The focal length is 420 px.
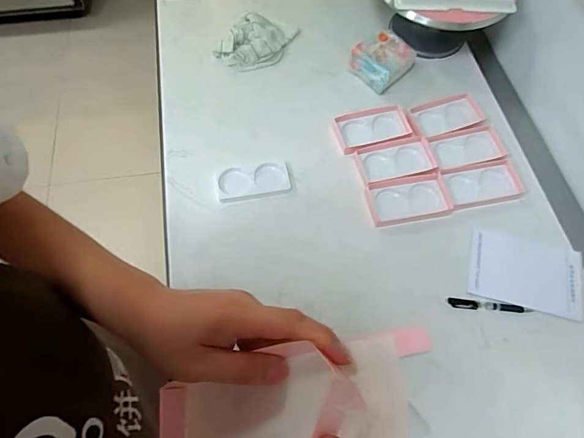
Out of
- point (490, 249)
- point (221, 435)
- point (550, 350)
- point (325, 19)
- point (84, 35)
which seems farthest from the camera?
point (84, 35)

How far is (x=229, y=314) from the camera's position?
294 millimetres

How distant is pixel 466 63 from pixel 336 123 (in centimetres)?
38.2

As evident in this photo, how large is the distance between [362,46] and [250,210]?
443 mm

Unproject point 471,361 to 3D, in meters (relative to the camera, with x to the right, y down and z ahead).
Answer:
(0.283, 0.225, 0.659)

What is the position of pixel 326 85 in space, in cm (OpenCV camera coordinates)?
(7.4, -28.7, 89.9)

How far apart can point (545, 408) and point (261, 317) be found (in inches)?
22.35

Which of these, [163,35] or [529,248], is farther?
[163,35]

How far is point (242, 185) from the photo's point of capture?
78.2cm

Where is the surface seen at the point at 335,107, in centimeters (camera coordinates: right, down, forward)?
(8.9, -23.0, 85.8)

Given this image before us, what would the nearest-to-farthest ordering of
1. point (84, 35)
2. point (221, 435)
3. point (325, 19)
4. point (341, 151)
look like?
1. point (221, 435)
2. point (341, 151)
3. point (325, 19)
4. point (84, 35)

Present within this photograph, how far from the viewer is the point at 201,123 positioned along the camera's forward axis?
2.781 feet

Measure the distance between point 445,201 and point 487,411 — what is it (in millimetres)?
359

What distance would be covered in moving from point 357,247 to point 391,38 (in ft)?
1.577

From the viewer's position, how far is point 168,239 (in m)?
0.778

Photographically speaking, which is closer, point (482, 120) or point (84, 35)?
point (482, 120)

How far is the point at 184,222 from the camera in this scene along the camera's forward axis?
0.779 m

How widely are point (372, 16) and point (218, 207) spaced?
605 millimetres

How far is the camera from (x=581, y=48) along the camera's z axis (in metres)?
0.794

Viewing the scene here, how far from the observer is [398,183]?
79.7cm

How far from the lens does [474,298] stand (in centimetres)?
70.7

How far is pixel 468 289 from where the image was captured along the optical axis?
28.08 inches

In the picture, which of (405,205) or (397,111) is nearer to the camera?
(405,205)
